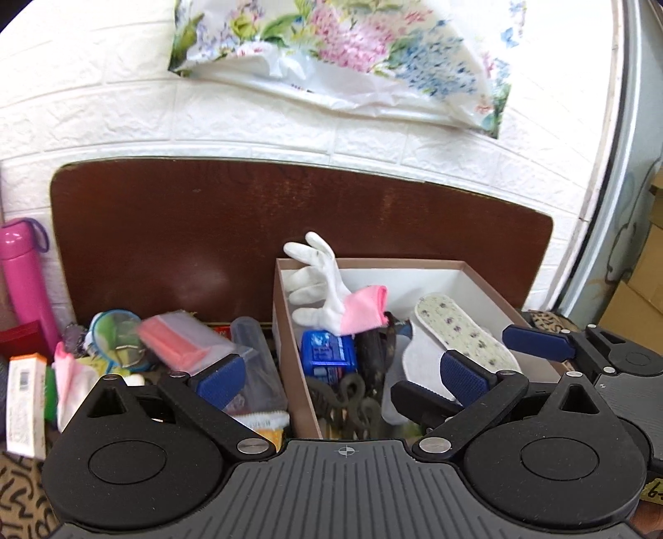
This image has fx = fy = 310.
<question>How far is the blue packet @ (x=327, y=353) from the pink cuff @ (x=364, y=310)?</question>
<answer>About 64 mm</answer>
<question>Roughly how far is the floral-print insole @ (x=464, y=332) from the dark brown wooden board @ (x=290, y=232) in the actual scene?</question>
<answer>About 261 mm</answer>
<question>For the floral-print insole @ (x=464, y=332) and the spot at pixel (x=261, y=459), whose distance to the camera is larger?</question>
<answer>The floral-print insole @ (x=464, y=332)</answer>
